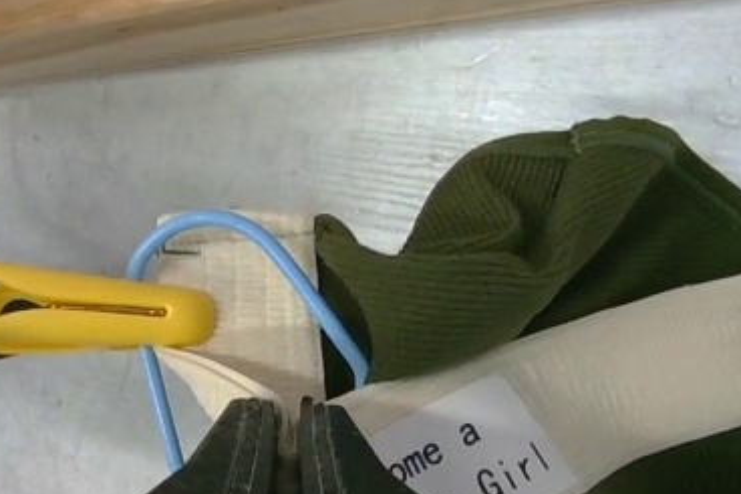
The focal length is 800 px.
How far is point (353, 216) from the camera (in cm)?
25.6
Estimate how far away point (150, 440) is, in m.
0.297
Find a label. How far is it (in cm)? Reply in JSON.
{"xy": [476, 452], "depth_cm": 15.6}
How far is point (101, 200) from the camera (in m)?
0.305
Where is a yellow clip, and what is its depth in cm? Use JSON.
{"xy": [77, 311], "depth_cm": 16.3}
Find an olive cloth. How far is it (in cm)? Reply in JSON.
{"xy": [550, 228], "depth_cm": 17.6}
